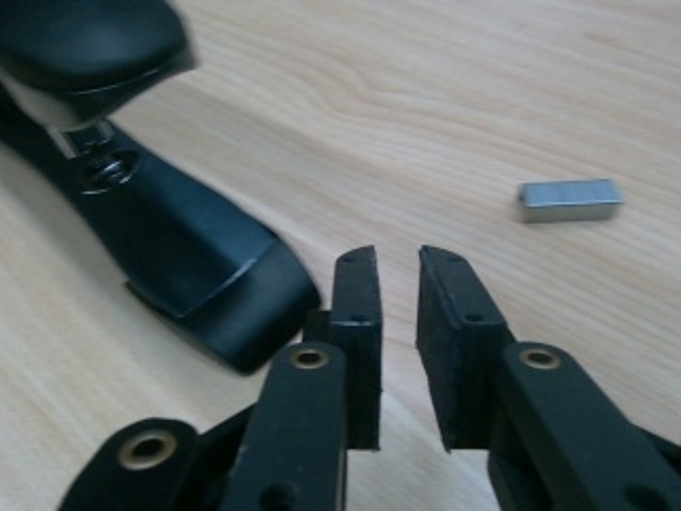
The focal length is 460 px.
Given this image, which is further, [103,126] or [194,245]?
[103,126]

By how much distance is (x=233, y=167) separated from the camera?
21.5 centimetres

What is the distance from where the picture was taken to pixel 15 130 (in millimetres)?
217

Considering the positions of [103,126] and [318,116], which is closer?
[103,126]

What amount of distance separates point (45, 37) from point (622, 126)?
0.219 meters

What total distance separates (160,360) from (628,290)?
0.533ft

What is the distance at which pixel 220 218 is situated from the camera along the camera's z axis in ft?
0.573

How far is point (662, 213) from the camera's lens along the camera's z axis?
17.4 cm

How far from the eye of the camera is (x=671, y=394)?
0.133 metres

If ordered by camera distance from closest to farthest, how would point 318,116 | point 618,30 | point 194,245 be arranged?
1. point 194,245
2. point 318,116
3. point 618,30

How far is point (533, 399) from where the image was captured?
0.195ft

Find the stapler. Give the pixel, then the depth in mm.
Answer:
(122, 182), 193 mm

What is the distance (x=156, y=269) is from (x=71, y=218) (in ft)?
0.227

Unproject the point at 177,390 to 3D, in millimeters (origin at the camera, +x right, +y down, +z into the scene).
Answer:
(-53, 44, 152)

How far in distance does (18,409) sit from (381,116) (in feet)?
0.614

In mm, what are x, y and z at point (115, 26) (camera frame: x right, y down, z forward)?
(-42, -43, 87)

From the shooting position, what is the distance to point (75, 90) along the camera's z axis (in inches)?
3.35

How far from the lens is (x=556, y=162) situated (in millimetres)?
196
